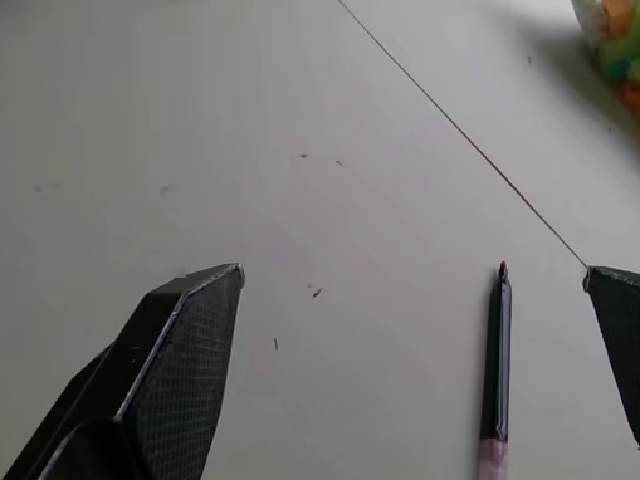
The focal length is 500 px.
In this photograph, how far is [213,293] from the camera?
0.286 ft

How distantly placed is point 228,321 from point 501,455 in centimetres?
17.8

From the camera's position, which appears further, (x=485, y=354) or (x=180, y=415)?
(x=485, y=354)

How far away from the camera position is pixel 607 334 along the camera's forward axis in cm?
9.3

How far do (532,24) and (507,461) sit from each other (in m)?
0.434

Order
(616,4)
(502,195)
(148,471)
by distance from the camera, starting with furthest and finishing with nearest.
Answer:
(616,4) → (502,195) → (148,471)

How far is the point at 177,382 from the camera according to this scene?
7.0 centimetres

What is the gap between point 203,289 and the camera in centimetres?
8.2

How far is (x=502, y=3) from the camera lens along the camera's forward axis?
494mm

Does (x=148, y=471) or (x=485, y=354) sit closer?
(x=148, y=471)

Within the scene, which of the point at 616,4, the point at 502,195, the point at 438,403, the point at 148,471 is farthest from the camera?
the point at 616,4

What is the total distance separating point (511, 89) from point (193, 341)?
1.321 feet

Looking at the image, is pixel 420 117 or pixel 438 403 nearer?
pixel 438 403

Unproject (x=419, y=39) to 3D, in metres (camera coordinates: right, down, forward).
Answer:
(0.083, -0.167, 0.415)

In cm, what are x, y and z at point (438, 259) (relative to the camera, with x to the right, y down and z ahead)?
(6.8, 1.1, 28.1)

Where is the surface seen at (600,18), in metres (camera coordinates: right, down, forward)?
(0.252, -0.199, 0.437)

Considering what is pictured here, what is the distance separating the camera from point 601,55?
1.485 feet

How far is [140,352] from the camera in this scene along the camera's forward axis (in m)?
0.065

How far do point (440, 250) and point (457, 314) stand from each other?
0.139 ft

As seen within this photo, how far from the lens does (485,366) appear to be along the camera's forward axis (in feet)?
0.807

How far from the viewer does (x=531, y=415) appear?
235 millimetres

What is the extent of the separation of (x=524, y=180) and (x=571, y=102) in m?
0.131

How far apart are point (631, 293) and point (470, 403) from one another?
0.163 meters
